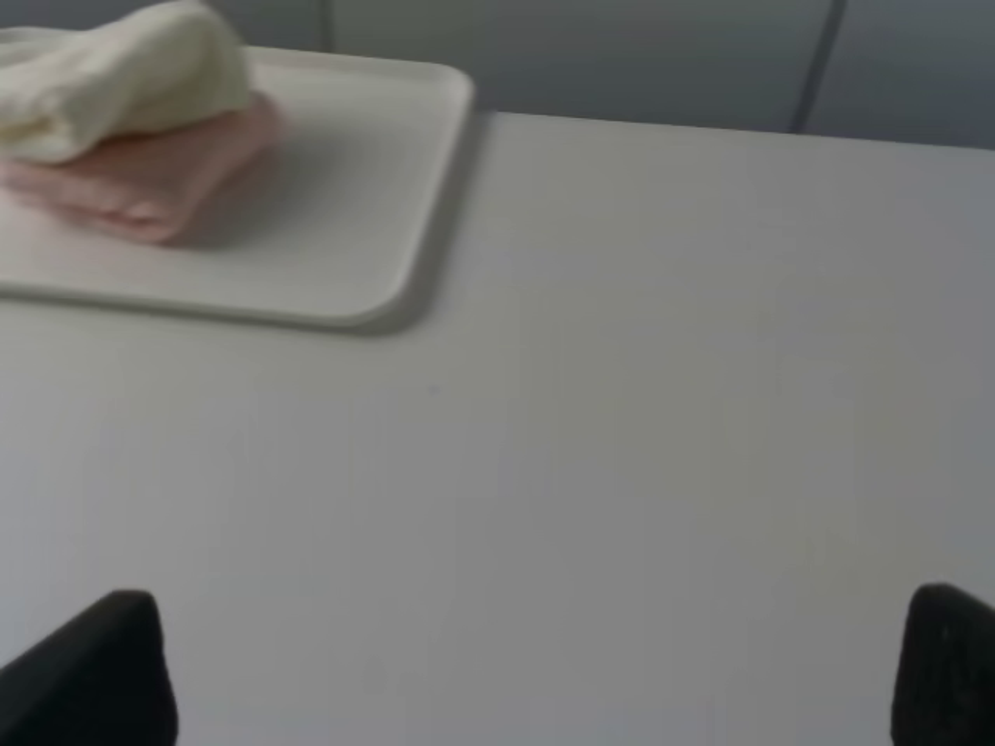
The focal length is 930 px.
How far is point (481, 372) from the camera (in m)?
0.49
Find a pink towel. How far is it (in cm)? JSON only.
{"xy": [140, 190], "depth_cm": 52.5}
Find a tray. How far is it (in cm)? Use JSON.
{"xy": [313, 240], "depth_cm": 55.5}
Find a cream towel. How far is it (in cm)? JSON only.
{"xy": [157, 70], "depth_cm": 49.5}
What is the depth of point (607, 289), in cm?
53.2
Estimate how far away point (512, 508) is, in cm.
43.5
